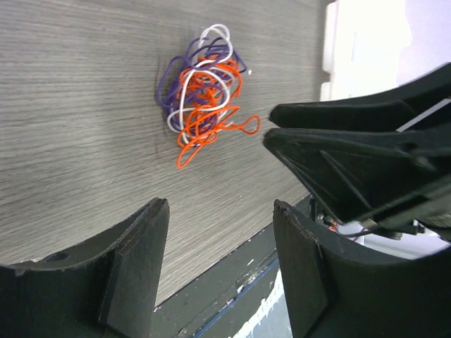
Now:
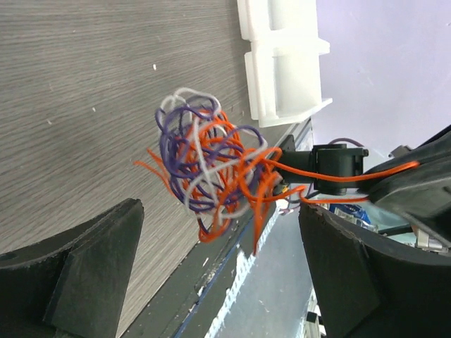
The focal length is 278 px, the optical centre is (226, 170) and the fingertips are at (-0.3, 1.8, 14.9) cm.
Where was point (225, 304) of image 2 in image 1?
[257, 313]
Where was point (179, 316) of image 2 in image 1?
[217, 304]
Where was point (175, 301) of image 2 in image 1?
[218, 287]
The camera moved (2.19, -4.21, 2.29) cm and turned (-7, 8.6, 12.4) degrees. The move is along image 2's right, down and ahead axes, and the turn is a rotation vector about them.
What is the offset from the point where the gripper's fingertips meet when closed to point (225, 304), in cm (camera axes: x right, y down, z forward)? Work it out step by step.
In image 1: (257, 313)
Lens distortion: small
Without the rotation = (257, 313) rotated by (7, -8.6, -12.4) degrees = (239, 266)
Disparity in y = 266 - 304 = -38 px
Pixels from centre = 266 - 170 = 96 px
Depth = (focal length · move down - pixels from centre · move ahead) / disparity = (278 · (-4.21) - 96 · 2.29) / (-38) = (-1170.38 - 219.84) / (-38) = -1390.22 / (-38) = 36.6 cm
Right of the camera ≈ -0.1 cm
Down from the camera ≈ 17.8 cm
From the fingertips = (right, down, depth) - fingertips = (-0.1, 17.8, 36.6) - (-0.3, 1.8, 14.9) = (0.2, 16.0, 21.7) cm
Between the fingers? no
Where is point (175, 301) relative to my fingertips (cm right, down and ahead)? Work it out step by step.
In image 1: (218, 287)
Lens distortion: small
Without the rotation = (218, 287) rotated by (7, -8.6, -12.4) degrees = (198, 253)
Disparity in y = 253 - 301 = -48 px
Pixels from centre = 253 - 170 = 83 px
Depth = (focal length · move down - pixels from centre · move ahead) / disparity = (278 · (-4.21) - 83 · 2.29) / (-48) = (-1170.38 - 190.07) / (-48) = -1360.45 / (-48) = 28.3 cm
Right of the camera = (x - centre x) · depth / focal length = (175 - 226) · 28.3 / 278 = -5.2 cm
Down from the camera = (y - centre y) · depth / focal length = (301 - 170) · 28.3 / 278 = 13.3 cm
From the fingertips = (right, down, depth) - fingertips = (-5.2, 13.3, 28.3) - (-0.3, 1.8, 14.9) = (-4.9, 11.5, 13.4) cm
Between the fingers? no
